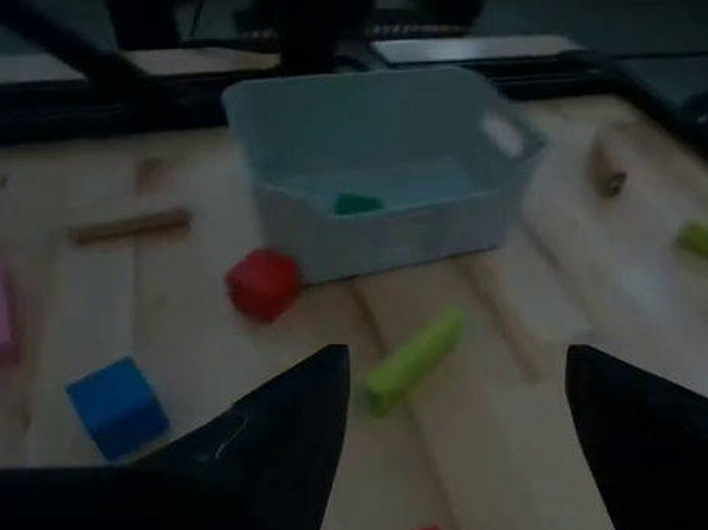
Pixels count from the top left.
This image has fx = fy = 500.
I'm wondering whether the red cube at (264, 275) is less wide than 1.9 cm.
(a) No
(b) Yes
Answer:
a
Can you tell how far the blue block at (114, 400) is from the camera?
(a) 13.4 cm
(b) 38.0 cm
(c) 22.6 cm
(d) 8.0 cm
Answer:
c
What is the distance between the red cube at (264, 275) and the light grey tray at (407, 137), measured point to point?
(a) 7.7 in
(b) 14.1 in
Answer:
a
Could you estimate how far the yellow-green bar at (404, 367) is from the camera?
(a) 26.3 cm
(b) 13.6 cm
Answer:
a
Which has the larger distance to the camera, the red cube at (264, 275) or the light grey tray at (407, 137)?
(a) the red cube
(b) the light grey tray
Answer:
b
